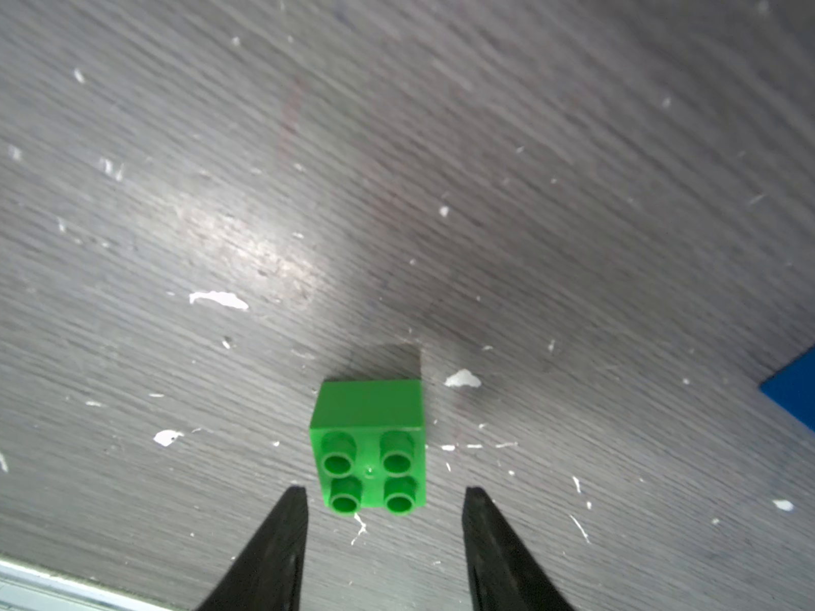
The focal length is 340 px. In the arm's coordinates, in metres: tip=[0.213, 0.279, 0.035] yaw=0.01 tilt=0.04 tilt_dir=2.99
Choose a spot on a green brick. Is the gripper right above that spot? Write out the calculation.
Green brick: pixel (368, 416)
Where the gripper would land: (398, 497)
Gap right in the picture ≈ -0.009 m
Gap up in the picture ≈ 0.021 m
Picture right, in the arm's axes = (cos(yaw), sin(yaw)) = (cos(0.01), sin(0.01)) = (1.000, 0.010)
Picture up, in the arm's axes = (-sin(yaw), cos(yaw)) = (-0.010, 1.000)
Move = gap right × picture right + gap up × picture up = -0.009 × (1.000, 0.010) + 0.021 × (-0.010, 1.000) = (-0.009, 0.021) m
Target = tip + move = (0.213, 0.279) + (-0.009, 0.021) = (0.204, 0.300) m
Length of the move = √((-0.009)² + 0.021²) = 0.023 m
Lined up (within 0.02 m)? 0.023 ≥ 0.02, so no
